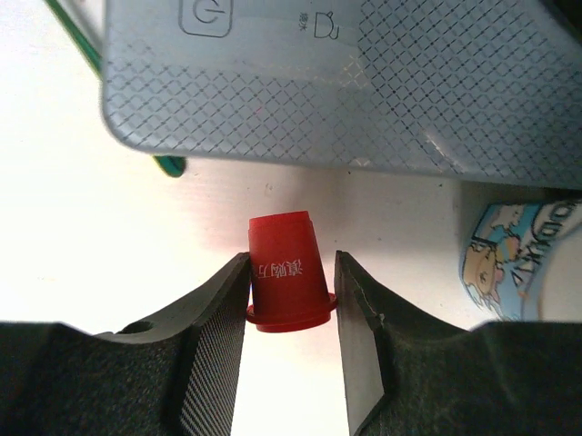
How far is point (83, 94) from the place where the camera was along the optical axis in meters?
0.161

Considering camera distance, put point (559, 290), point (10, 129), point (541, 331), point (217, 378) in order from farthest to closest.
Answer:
point (10, 129)
point (559, 290)
point (217, 378)
point (541, 331)

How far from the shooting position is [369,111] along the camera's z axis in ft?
0.410

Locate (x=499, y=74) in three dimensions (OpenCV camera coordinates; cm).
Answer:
(7.4, -5.3, 12.7)

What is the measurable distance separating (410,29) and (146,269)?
0.151 m

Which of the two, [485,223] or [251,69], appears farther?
[485,223]

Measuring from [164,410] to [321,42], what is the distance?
0.379ft

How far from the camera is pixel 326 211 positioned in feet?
0.576

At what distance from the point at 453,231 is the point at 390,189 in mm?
40

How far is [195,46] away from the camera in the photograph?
0.385 ft

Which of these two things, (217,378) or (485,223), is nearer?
(217,378)

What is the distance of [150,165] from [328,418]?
0.157 metres

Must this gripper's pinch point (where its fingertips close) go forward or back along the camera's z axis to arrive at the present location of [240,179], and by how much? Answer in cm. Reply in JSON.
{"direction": "forward", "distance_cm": 2.1}

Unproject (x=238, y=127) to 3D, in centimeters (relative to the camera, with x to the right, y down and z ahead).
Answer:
(-1.9, -3.2, 12.2)

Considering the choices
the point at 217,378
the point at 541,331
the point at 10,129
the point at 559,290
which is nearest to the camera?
the point at 541,331

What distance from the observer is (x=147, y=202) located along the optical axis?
16.8 centimetres

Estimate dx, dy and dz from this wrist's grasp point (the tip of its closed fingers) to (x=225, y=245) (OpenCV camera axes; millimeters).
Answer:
(-27, -6, 24)

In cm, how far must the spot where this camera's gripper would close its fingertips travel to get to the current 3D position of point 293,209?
3.5

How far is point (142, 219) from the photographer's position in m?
0.168

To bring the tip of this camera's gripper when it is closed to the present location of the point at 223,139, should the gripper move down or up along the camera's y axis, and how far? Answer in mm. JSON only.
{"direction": "up", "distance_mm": 46}

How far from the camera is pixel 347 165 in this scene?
0.127 meters

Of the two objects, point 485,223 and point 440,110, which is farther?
point 485,223

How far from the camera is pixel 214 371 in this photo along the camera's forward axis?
0.084 m

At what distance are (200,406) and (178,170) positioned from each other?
0.116m

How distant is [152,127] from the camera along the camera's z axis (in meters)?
0.119

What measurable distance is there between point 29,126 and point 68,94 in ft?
0.076

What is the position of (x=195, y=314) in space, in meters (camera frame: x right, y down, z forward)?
(-0.023, 0.022, 0.084)
